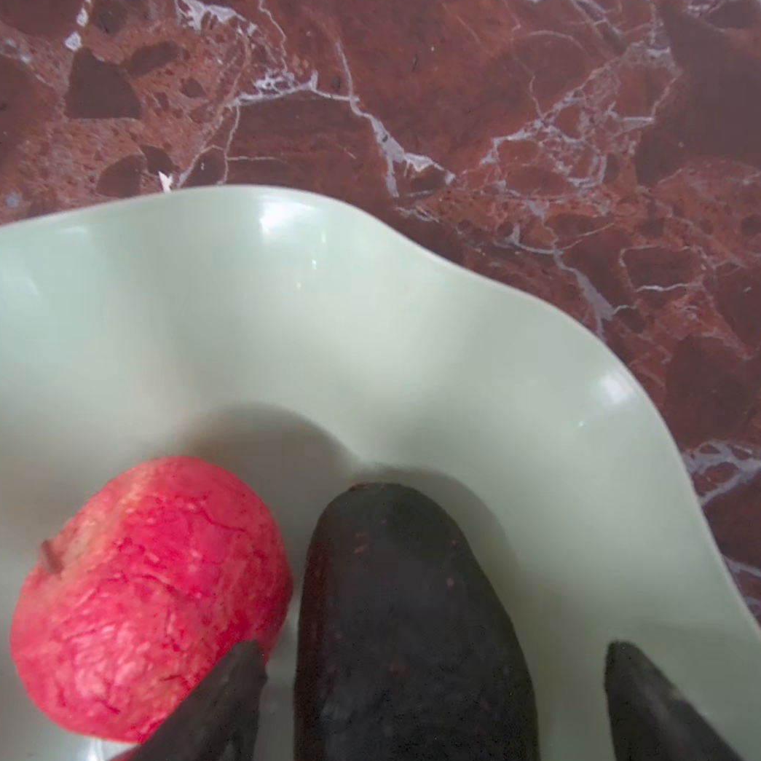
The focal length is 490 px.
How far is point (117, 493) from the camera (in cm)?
11.1
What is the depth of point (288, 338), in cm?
11.3
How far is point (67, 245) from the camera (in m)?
0.098
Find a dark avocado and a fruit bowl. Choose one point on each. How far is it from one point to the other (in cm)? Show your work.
Dark avocado: pixel (413, 684), depth ≈ 9.4 cm
Fruit bowl: pixel (223, 323), depth ≈ 11.1 cm
Difference across the image ≈ 7.9 cm
Depth difference = 11.1 − 9.4 = 1.7 cm
Straight-line distance = √(difference across the image² + depth difference²) = √(7.9² + 1.7²) = 8.1 cm
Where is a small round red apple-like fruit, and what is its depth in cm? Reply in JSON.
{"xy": [161, 578], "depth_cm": 9.9}
